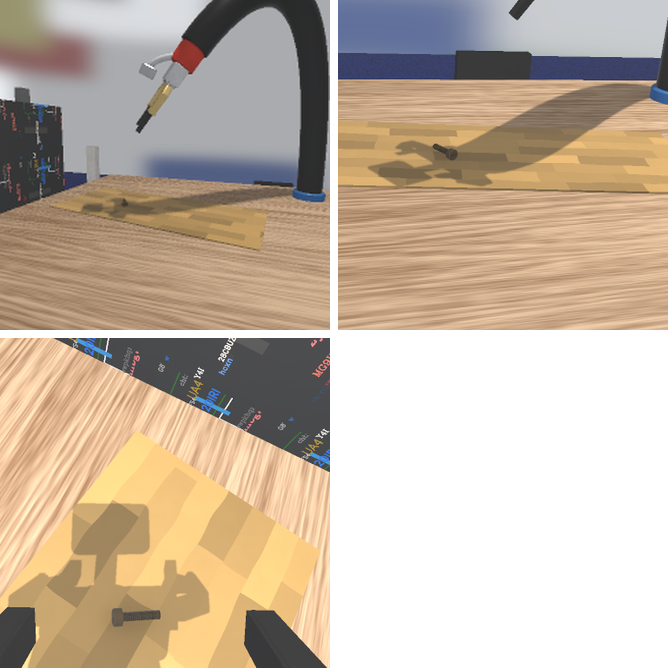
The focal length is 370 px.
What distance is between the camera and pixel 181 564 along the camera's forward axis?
34.9 centimetres

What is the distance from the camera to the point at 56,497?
0.345 meters

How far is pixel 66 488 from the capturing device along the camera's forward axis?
352mm

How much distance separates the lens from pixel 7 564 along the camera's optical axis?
0.307 m

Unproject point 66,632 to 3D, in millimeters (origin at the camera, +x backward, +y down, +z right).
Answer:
(-294, 105, -80)

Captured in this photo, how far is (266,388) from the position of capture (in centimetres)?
70.3

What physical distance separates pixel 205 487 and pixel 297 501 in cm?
11.0

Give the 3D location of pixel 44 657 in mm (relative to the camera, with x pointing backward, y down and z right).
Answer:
(-282, 121, -94)

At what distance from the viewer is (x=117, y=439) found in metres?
0.393

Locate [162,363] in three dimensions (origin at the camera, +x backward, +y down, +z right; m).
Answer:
(-0.733, -0.267, -0.005)

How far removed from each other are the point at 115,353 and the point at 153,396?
0.371 m

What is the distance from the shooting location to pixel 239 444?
1.435ft

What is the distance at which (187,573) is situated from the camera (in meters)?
0.347

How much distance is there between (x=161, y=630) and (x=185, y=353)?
21.32 inches

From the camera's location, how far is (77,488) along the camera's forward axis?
1.167 feet

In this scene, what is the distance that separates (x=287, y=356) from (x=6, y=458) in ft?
1.638

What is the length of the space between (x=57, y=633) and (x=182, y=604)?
0.364ft
